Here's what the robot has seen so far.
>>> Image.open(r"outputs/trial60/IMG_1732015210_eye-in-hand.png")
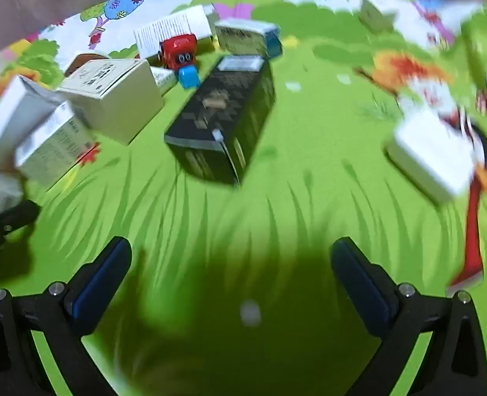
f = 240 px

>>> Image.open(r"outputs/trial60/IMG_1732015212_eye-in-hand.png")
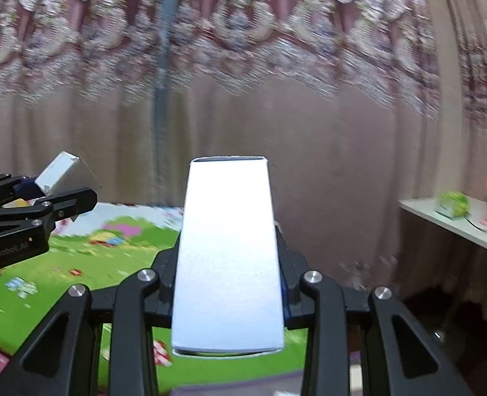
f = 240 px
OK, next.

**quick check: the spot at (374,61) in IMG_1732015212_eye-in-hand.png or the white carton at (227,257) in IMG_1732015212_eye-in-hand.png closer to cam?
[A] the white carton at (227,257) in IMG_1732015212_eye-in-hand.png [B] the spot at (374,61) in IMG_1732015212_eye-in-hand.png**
A

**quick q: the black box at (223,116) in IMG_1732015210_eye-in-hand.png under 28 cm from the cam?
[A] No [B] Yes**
B

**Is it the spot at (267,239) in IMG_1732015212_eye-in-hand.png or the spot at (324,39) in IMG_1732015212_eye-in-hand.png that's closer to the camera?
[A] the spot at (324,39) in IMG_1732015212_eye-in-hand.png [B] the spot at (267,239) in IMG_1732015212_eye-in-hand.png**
B

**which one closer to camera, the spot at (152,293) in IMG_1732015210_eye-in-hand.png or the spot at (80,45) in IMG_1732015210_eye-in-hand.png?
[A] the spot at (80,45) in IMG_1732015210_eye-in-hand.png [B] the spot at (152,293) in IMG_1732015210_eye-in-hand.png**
B

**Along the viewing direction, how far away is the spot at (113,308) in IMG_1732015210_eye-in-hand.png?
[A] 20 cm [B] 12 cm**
B

